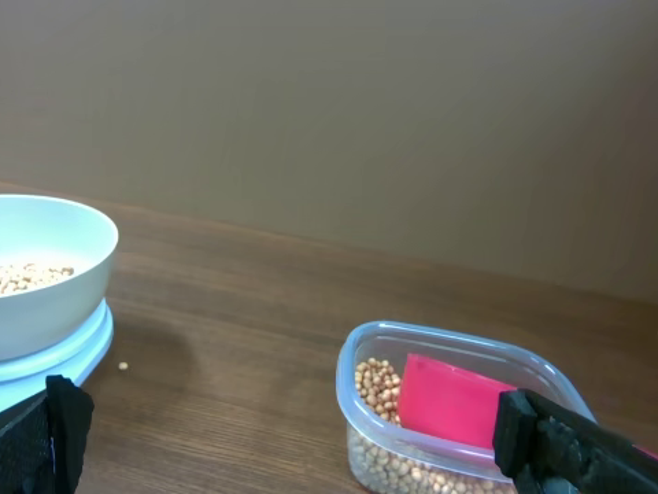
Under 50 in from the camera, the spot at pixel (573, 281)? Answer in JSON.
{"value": true}
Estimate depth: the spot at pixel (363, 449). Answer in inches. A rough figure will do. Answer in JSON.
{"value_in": 11}
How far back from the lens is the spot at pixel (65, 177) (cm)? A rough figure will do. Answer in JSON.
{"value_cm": 62}
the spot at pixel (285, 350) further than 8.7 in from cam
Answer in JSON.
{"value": true}
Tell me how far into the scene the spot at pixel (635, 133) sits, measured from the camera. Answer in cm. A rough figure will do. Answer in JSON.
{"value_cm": 55}
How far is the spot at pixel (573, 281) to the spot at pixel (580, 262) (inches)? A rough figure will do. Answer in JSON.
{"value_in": 1}
